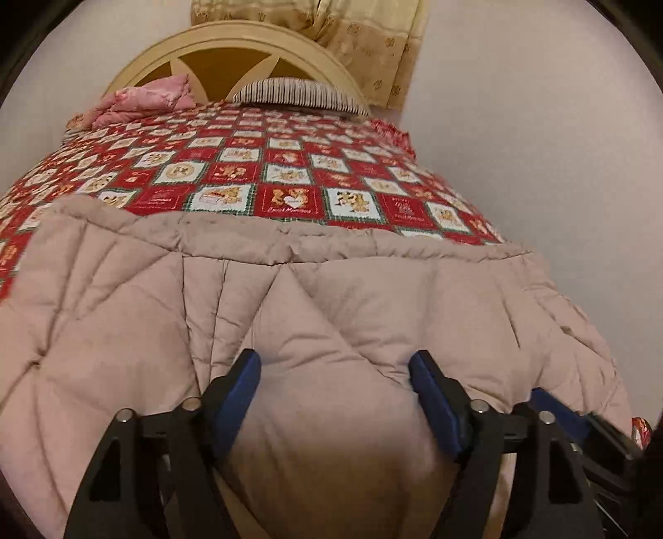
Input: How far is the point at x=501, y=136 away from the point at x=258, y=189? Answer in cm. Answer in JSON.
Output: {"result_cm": 149.6}
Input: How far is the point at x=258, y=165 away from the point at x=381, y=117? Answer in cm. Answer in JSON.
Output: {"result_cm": 138.1}
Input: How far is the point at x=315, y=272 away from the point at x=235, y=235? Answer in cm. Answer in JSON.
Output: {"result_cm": 8.6}
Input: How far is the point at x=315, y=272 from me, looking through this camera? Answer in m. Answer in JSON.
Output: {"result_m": 0.192}
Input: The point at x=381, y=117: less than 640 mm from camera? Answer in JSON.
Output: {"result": false}
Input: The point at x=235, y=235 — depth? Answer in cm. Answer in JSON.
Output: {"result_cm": 21.6}
